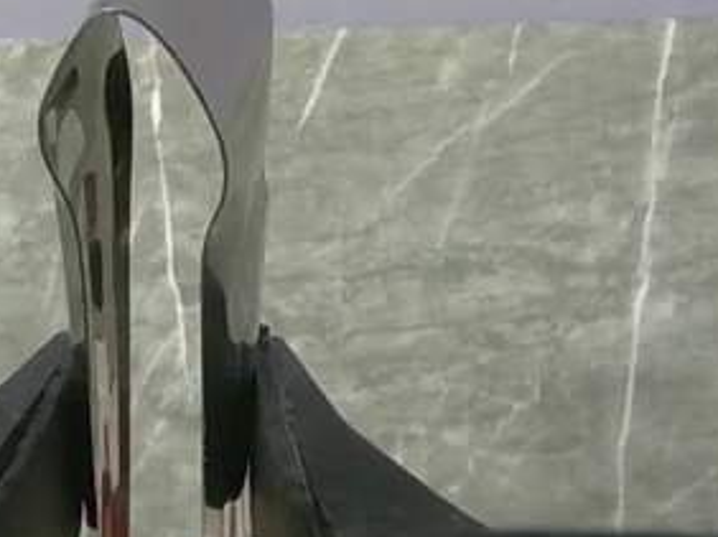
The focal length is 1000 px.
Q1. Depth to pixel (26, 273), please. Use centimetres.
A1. 39.9 cm

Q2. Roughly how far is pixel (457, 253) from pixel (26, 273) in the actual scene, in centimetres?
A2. 17.5 cm

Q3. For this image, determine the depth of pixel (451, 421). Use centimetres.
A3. 37.3 cm

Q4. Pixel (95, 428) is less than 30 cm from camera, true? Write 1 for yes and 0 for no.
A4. 1

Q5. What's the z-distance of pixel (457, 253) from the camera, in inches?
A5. 16.2 in

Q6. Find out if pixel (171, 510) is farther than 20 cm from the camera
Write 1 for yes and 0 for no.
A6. 1

